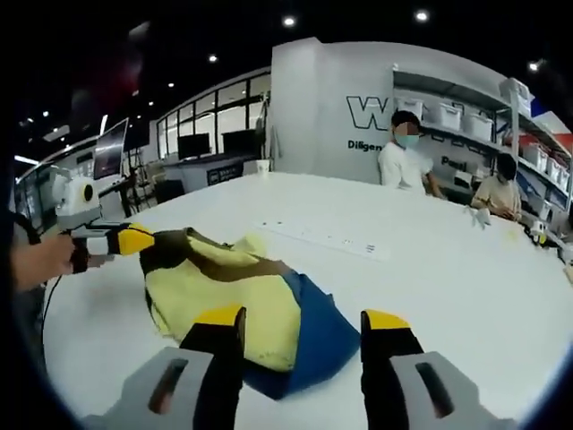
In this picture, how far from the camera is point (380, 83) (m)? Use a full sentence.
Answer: Point (380, 83) lies at roughly 1.797 m from the camera.
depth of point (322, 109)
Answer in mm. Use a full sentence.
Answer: The estimated depth of point (322, 109) from the camera is 2238 mm.
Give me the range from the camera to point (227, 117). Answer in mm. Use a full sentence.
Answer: The z-distance from the camera to point (227, 117) is 3494 mm.
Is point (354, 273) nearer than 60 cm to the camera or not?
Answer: Yes.
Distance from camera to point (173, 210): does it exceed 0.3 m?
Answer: Yes.
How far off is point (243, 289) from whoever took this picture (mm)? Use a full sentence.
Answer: From the lens, point (243, 289) is about 175 mm away.
